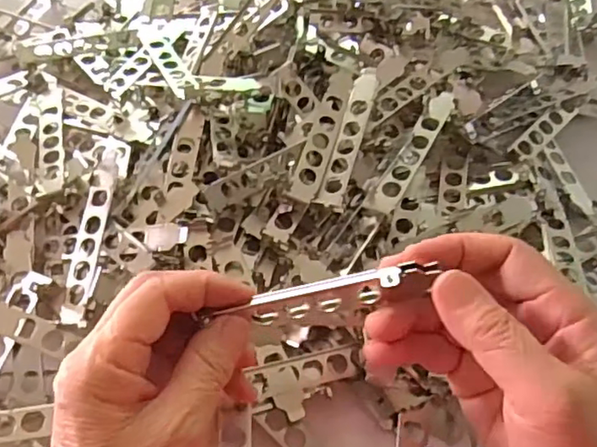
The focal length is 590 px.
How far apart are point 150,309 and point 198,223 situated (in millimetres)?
136

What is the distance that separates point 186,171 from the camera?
39.8cm

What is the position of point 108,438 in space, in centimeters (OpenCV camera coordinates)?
(-7.7, 8.7, 23.3)

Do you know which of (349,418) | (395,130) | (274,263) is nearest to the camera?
(349,418)

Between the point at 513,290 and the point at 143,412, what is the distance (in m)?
0.17

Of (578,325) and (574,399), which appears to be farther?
(578,325)

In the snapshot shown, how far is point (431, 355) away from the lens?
0.29 meters

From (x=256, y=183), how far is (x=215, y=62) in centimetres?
11.2

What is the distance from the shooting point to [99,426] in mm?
233

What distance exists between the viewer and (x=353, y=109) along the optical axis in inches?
16.83

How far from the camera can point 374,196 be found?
0.40m

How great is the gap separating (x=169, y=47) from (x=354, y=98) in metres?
0.15

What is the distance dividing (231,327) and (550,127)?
316 millimetres

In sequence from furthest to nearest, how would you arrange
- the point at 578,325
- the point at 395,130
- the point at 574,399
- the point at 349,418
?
the point at 395,130, the point at 349,418, the point at 578,325, the point at 574,399

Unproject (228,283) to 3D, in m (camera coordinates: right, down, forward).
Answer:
(-0.033, 0.029, 0.278)

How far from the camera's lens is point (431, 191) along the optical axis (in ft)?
1.42

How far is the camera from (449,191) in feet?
1.40

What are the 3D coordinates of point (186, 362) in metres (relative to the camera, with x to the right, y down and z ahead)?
(-0.051, 0.063, 0.264)

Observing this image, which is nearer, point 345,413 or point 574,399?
point 574,399

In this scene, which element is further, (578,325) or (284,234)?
(284,234)

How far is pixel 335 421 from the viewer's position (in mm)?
355

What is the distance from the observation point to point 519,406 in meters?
0.24

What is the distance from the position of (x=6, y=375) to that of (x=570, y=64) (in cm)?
49.1
